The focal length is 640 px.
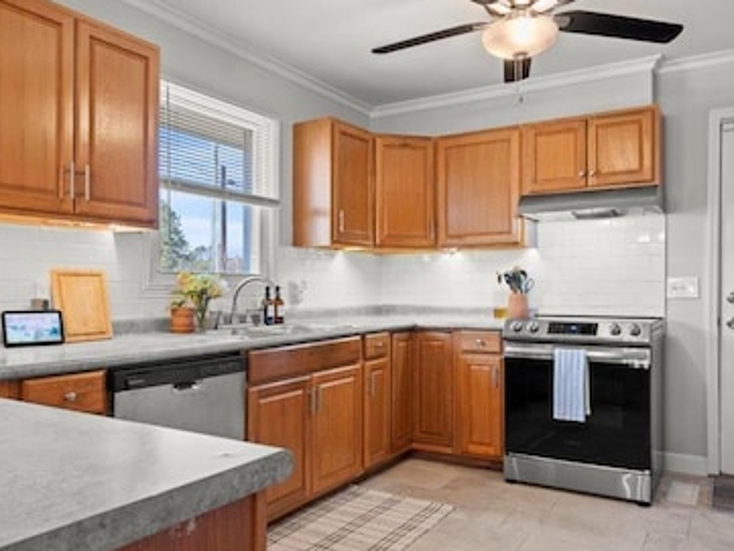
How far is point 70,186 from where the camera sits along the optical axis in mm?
2536

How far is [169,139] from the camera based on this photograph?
3.46m

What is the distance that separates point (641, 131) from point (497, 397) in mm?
1859

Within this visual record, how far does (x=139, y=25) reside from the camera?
3234 mm

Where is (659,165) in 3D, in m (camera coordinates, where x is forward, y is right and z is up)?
(3.83, 1.79, 0.67)

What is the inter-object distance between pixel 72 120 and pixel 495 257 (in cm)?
304

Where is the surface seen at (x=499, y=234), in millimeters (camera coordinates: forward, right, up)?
(4351, 914, 281)

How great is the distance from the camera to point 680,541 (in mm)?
2899

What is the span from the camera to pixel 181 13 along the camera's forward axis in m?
3.38

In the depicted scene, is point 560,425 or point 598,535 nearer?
point 598,535

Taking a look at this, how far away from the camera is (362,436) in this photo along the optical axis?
373 centimetres

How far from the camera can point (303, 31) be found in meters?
3.63

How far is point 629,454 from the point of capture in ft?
11.2

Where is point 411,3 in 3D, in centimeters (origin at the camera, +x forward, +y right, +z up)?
(321, 23, 139)

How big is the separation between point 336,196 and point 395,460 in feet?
5.85

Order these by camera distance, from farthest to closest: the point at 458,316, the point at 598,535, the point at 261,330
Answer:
the point at 458,316 > the point at 261,330 > the point at 598,535

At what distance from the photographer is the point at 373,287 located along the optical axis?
507 centimetres

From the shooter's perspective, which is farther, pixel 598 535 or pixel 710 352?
pixel 710 352

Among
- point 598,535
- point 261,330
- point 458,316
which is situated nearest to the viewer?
point 598,535

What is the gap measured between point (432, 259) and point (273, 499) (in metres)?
2.45

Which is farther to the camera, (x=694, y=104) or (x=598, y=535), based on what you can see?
(x=694, y=104)

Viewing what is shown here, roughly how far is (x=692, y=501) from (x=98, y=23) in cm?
378

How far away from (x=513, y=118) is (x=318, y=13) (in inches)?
71.5
